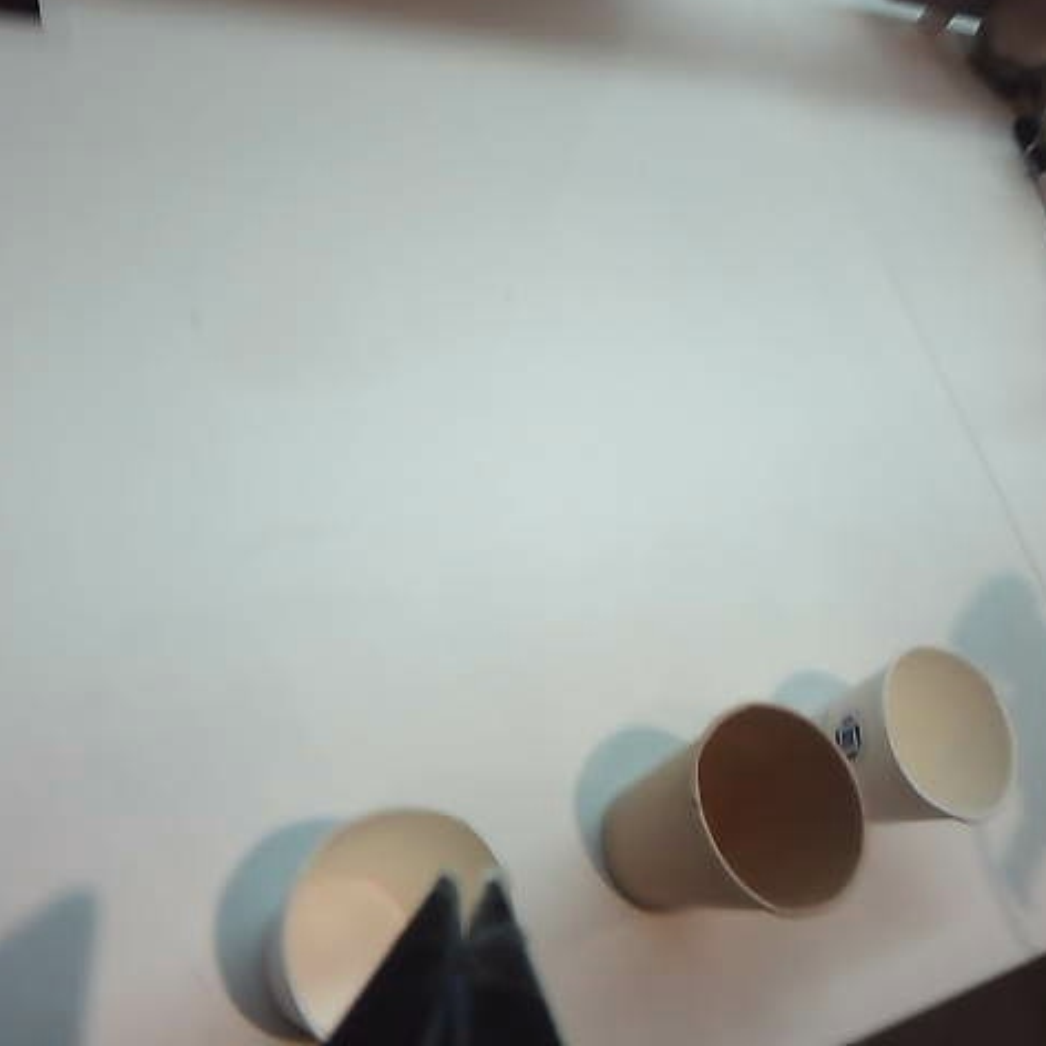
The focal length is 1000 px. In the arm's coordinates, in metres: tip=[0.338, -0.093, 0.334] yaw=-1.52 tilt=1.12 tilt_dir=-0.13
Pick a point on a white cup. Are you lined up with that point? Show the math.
White cup: pixel (364, 880)
Where the gripper would land if it went straight down: below the picture
Error right in the picture ≈ 0.047 m
Error up in the picture ≈ 0.071 m
Picture right, in the arm's axes = (cos(yaw), sin(yaw)) = (cos(-1.52), sin(-1.52)) = (0.051, -0.999)
Picture up, in the arm's axes = (-sin(yaw), cos(yaw)) = (0.999, 0.051)
Move = error right × picture right + error up × picture up = 0.047 × (0.051, -0.999) + 0.071 × (0.999, 0.051) = (0.073, -0.043) m
New position = tip + move = (0.338, -0.093) + (0.073, -0.043) = (0.411, -0.136) m
Length of the move = √(0.073² + (-0.043)²) = 0.085 m
Lined up (within 0.02 m)? 0.085 ≥ 0.02, so no
